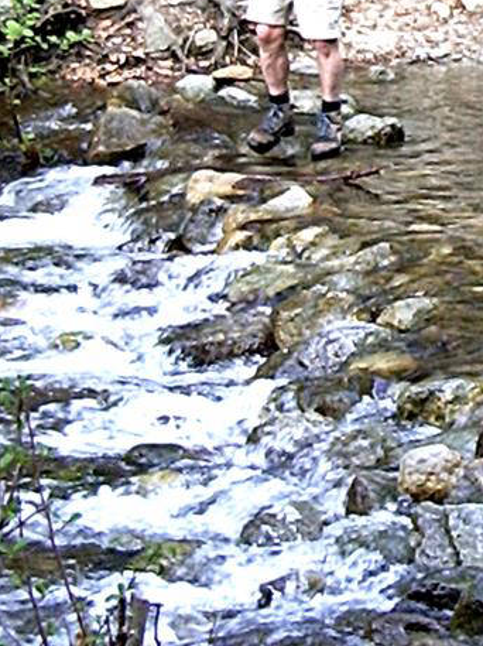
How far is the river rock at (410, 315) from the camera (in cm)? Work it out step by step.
Opposite edges: (376, 322), (435, 309)
Actual size ≈ 22.9 cm
Size in pixels = √((435 - 376)² + (322 - 309)²) = 60 px
Focal length ≈ 1470 px
Distance from the camera = focal length × actual size / size in pixels = 1470 × 22.9 / 60 = 561.0 cm
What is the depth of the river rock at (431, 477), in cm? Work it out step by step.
Opposite edges: (397, 473), (463, 473)
Actual size ≈ 19.0 cm
Size in pixels = 463 - 397 = 66 px
Distance from the camera = focal length × actual size / size in pixels = 1470 × 19.0 / 66 = 423.2 cm
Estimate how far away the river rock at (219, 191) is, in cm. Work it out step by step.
Opposite edges: (184, 190), (246, 186)
Actual size ≈ 31.7 cm
Size in pixels = √((246 - 184)² + (190 - 186)²) = 62 px
Distance from the camera = focal length × actual size / size in pixels = 1470 × 31.7 / 62 = 751.6 cm
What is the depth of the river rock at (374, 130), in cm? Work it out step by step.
Opposite edges: (343, 128), (405, 135)
Actual size ≈ 36.6 cm
Size in pixels = √((405 - 343)² + (135 - 128)²) = 62 px
Distance from the camera = focal length × actual size / size in pixels = 1470 × 36.6 / 62 = 867.8 cm
